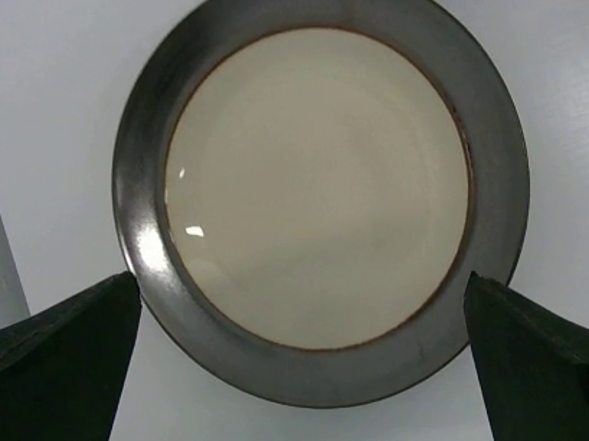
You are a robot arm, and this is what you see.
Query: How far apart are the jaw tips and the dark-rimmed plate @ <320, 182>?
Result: About 0.161 metres.
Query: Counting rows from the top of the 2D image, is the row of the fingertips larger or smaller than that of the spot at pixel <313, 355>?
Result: Smaller.
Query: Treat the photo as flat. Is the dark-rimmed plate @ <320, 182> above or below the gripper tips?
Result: Above.
